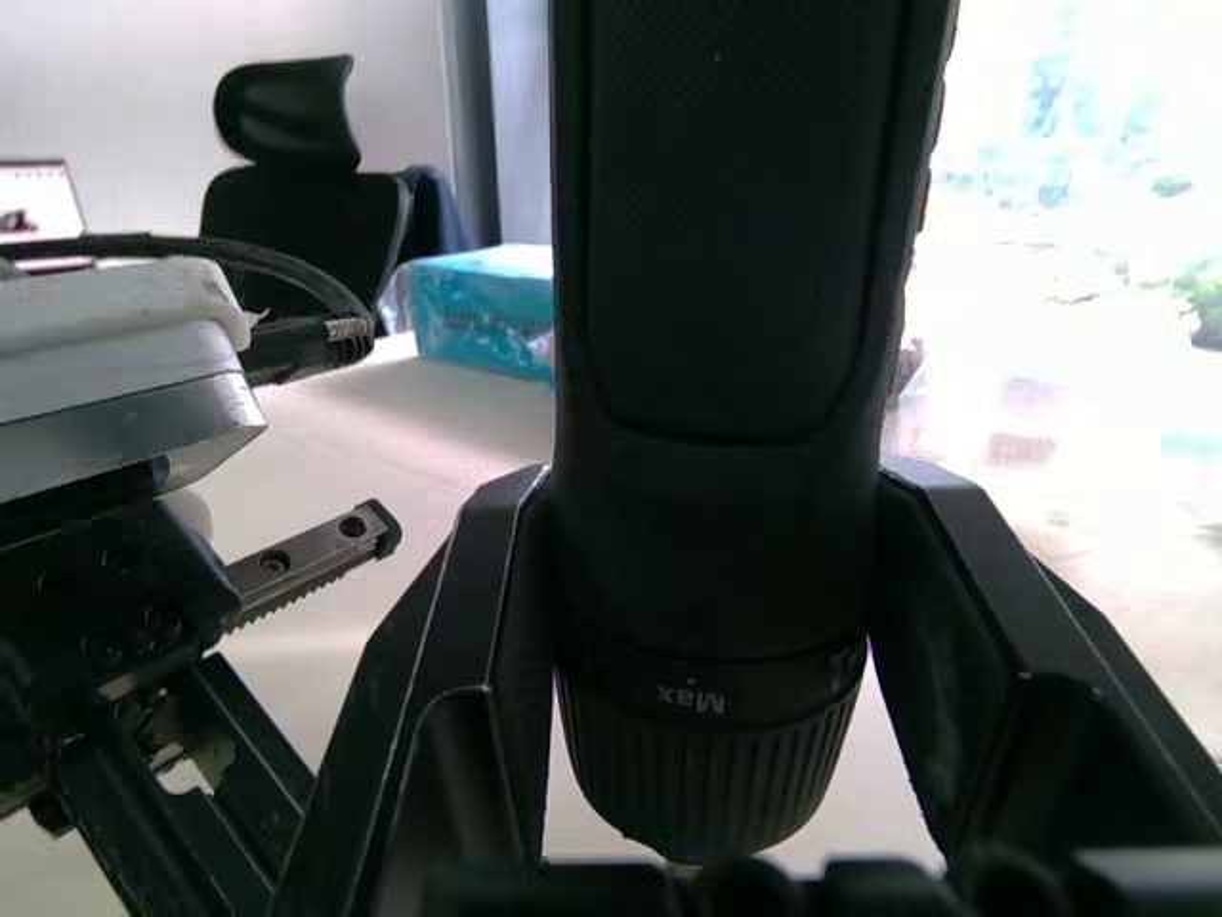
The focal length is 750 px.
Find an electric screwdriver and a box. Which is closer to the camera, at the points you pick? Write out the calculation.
Electric screwdriver: at (745, 142), depth ≈ 6.1 cm
Box: at (482, 304), depth ≈ 66.7 cm
Depths: 6.1 < 66.7
Closer: electric screwdriver
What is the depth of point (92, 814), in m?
0.11
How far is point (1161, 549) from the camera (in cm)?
35.5
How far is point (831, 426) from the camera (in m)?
0.07
